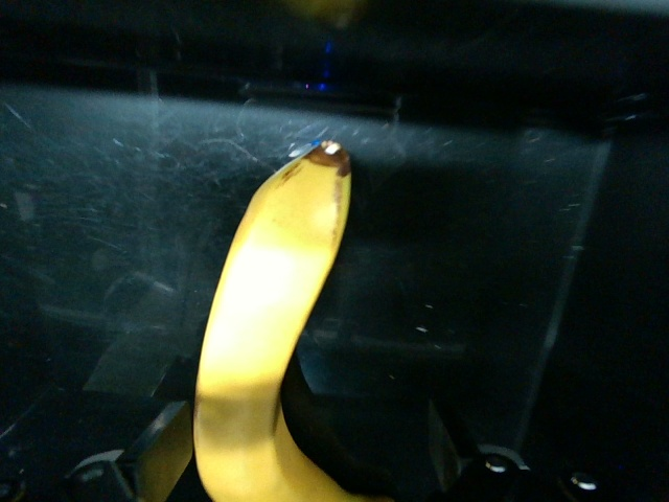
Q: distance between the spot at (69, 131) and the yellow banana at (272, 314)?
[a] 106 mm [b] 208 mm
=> [a] 106 mm
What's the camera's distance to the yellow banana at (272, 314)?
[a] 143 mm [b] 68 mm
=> [a] 143 mm
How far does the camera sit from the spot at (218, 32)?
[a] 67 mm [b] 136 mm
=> [b] 136 mm
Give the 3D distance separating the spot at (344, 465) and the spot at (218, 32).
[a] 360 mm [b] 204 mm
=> [b] 204 mm
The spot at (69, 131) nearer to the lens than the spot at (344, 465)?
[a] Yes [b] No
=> [a] Yes
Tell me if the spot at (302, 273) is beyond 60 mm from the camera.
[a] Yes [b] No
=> [a] Yes
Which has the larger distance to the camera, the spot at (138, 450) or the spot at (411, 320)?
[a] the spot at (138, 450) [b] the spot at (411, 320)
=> [b] the spot at (411, 320)
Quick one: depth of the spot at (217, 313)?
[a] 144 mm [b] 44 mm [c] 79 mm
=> [a] 144 mm
